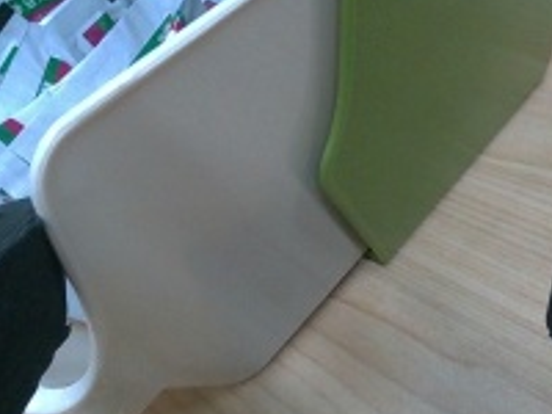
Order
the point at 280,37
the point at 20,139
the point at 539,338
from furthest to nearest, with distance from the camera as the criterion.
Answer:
the point at 539,338 → the point at 20,139 → the point at 280,37

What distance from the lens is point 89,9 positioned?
0.601 feet

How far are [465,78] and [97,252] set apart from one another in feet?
0.425

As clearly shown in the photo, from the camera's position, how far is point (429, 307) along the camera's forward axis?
0.187m

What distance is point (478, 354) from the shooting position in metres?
0.175

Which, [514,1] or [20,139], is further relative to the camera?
[514,1]

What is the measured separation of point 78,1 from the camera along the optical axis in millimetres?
183

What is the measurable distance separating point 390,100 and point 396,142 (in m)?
0.017

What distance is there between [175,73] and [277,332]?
10.3cm

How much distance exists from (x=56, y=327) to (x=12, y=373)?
0.011m

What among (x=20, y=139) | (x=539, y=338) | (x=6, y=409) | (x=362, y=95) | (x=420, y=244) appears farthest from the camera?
(x=420, y=244)

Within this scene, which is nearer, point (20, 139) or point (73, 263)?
point (73, 263)

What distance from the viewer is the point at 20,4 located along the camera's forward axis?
7.21 inches

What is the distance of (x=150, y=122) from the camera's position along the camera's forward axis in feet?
0.270

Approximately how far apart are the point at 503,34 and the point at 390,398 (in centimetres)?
11.5

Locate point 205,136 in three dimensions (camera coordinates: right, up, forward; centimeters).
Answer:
(-1.1, 1.1, 9.2)

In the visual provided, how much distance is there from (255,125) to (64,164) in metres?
0.036

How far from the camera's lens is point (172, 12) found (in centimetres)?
17.5

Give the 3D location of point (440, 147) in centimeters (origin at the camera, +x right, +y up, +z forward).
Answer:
(5.0, 1.8, 18.7)

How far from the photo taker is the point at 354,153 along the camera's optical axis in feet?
0.464

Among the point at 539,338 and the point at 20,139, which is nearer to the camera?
the point at 20,139

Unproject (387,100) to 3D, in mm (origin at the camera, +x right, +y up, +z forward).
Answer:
(26, 25, 143)

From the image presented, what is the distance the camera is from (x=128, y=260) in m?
0.093
